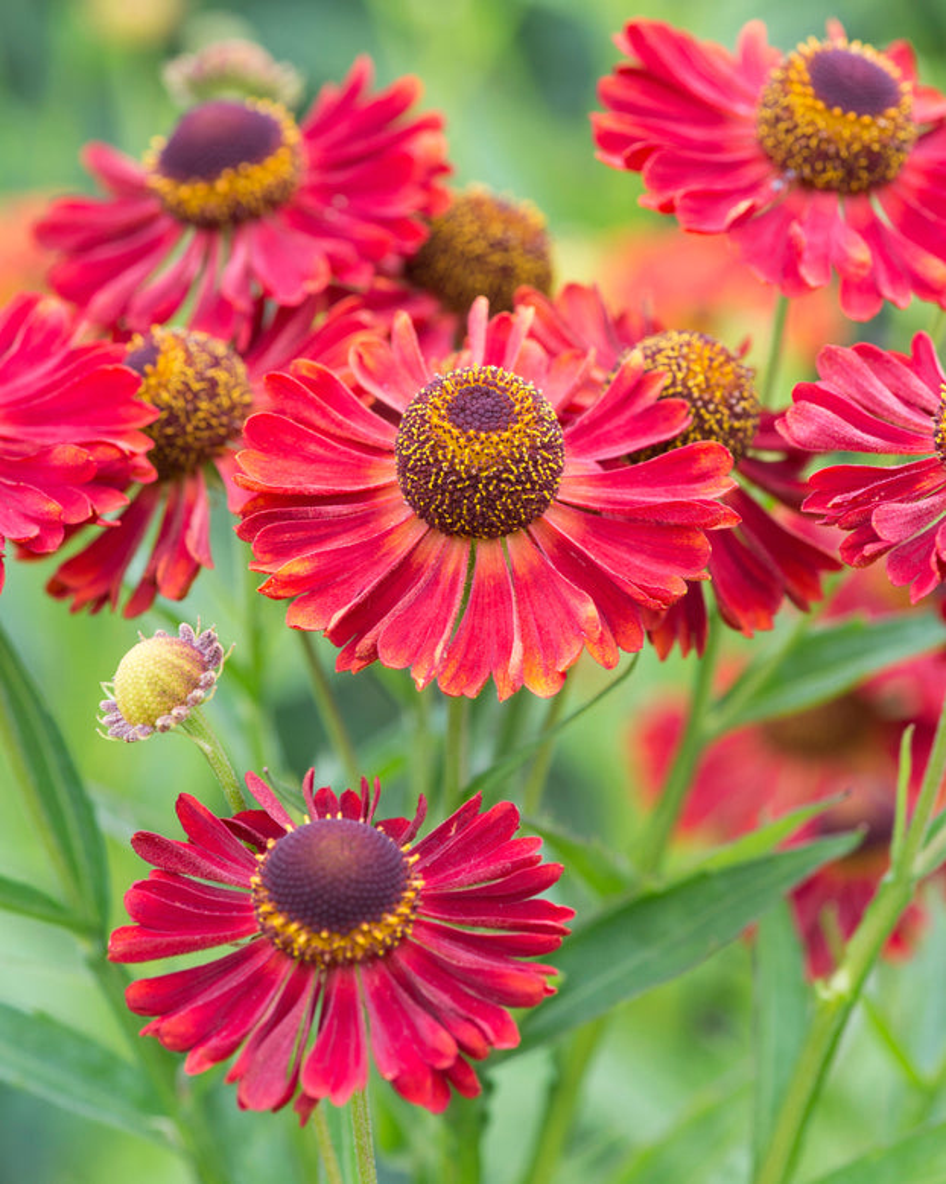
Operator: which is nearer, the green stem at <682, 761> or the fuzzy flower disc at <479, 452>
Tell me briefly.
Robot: The fuzzy flower disc, it seems.
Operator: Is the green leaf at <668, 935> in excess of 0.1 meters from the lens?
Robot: yes
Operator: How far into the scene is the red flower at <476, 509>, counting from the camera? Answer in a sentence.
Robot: I'd estimate 0.241 meters.
